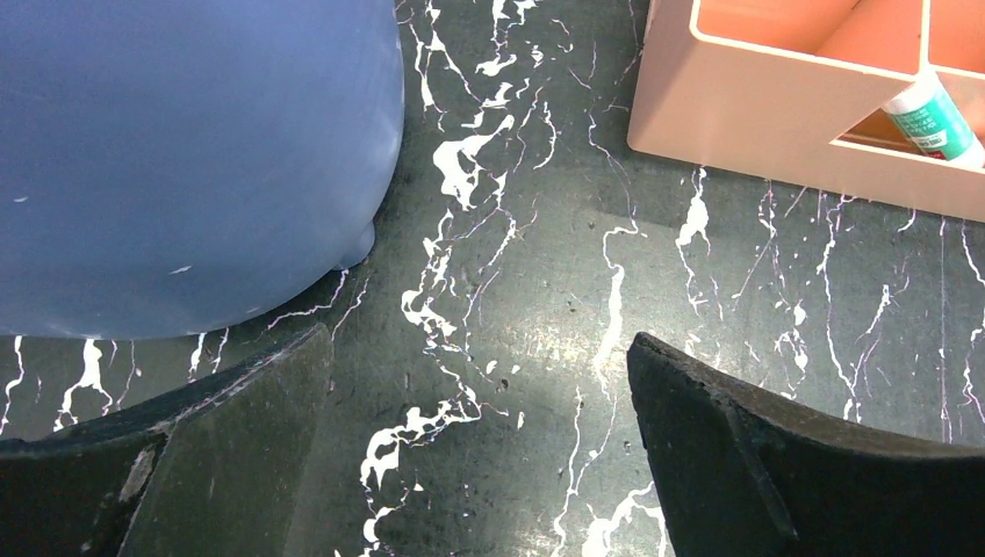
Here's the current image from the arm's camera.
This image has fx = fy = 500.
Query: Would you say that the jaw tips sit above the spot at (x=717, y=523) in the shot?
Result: Yes.
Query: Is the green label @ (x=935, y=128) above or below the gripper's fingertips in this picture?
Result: Above.
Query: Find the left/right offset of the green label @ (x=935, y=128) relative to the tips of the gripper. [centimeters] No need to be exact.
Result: Right 19cm.
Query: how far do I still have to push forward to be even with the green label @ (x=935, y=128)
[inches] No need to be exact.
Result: Roughly 4in.
